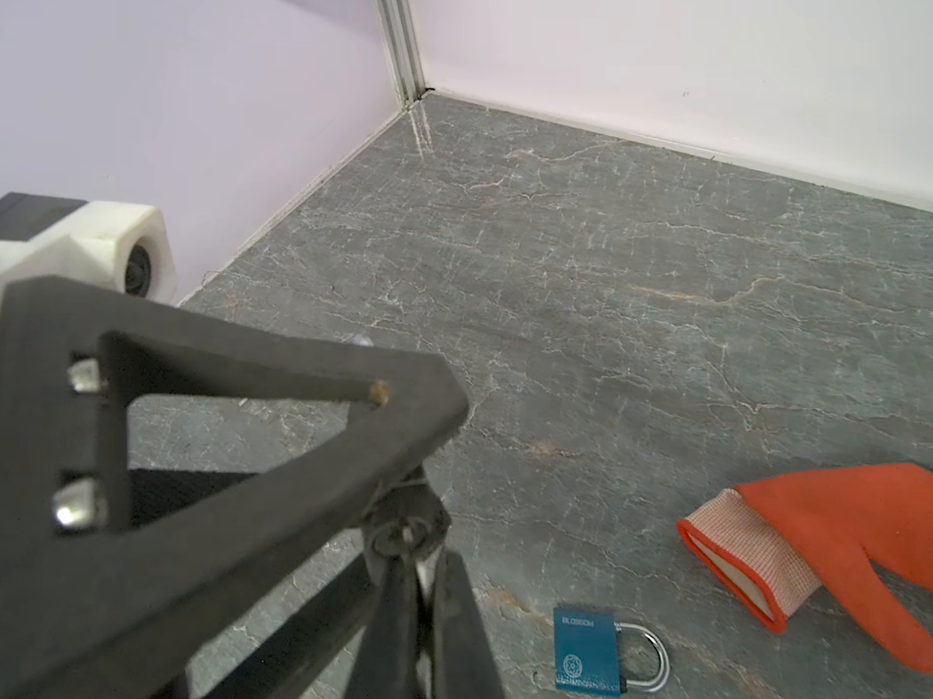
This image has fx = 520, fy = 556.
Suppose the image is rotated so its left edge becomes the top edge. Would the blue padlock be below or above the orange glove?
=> above
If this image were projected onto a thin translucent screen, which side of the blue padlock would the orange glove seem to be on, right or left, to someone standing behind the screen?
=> left
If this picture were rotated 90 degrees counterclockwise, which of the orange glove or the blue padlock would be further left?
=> the orange glove
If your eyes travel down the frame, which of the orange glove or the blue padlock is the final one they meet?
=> the blue padlock
